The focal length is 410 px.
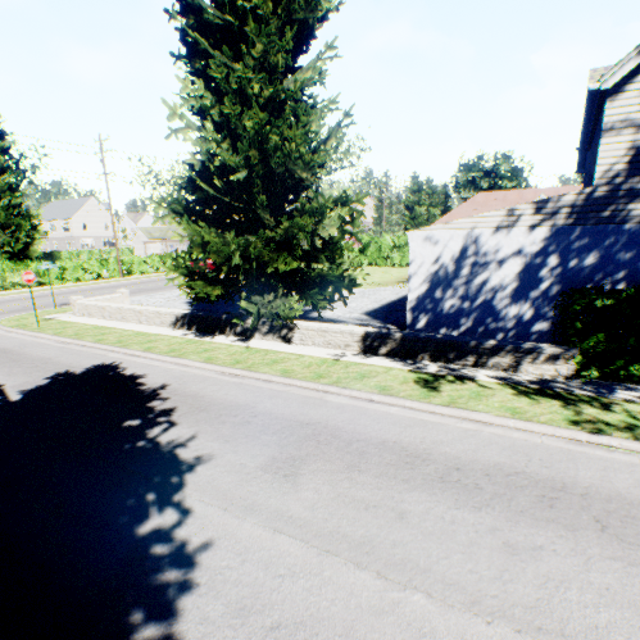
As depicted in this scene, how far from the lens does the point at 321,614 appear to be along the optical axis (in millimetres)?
3728

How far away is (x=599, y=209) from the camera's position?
38.6ft

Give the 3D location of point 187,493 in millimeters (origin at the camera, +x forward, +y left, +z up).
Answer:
(5644, 1900, -2506)

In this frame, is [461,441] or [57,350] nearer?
[461,441]

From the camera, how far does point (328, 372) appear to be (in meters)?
10.4

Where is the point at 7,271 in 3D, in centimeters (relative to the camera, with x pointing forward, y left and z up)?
(3613, 2794, 421)

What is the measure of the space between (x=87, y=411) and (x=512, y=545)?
8.27m

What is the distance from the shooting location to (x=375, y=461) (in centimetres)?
645

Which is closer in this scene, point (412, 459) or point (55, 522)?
point (55, 522)

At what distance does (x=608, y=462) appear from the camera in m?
6.36

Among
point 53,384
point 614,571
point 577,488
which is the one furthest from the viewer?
point 53,384

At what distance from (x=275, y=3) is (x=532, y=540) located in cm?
1463

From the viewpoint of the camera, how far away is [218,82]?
12519 millimetres

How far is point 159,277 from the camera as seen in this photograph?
38.2m

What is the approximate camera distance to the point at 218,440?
7.19 m

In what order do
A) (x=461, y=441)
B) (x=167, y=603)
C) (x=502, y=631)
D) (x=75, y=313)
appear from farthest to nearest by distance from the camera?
1. (x=75, y=313)
2. (x=461, y=441)
3. (x=167, y=603)
4. (x=502, y=631)

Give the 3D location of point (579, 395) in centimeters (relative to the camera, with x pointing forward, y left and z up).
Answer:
(868, -541, -162)

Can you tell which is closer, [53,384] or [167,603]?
[167,603]

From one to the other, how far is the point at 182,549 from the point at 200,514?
616mm

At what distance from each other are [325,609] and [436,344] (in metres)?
8.11

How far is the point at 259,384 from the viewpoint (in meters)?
10.0

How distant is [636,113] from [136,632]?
1467 centimetres

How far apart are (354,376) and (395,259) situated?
32846 millimetres
